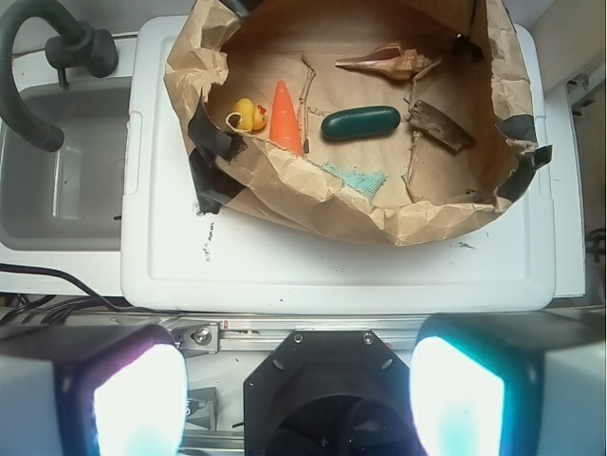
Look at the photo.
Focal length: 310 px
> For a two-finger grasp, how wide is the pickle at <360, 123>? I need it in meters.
0.029 meters
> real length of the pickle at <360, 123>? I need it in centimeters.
7.3 centimeters
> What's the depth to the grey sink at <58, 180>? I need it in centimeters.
31.1 centimeters
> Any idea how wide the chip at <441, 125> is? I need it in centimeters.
2.2 centimeters
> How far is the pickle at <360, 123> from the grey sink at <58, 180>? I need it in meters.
0.310 meters
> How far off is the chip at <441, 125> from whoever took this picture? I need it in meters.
0.280 meters
